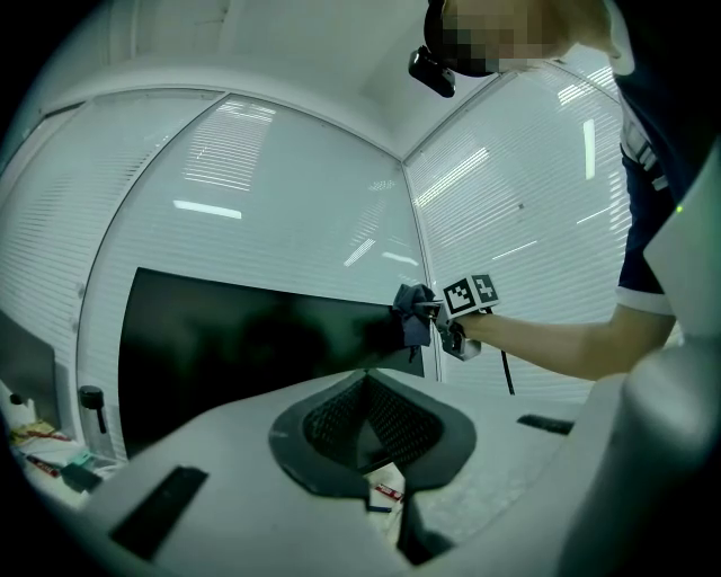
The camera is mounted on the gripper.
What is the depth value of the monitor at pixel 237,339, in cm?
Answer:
Looks like 22.5 cm.
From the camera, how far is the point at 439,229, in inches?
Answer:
Looks like 32.0 in.
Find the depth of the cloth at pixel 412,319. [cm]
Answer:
The camera is 41.2 cm from the cloth at pixel 412,319.
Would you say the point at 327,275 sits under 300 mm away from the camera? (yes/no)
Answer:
no
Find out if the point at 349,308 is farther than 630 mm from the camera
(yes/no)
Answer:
no
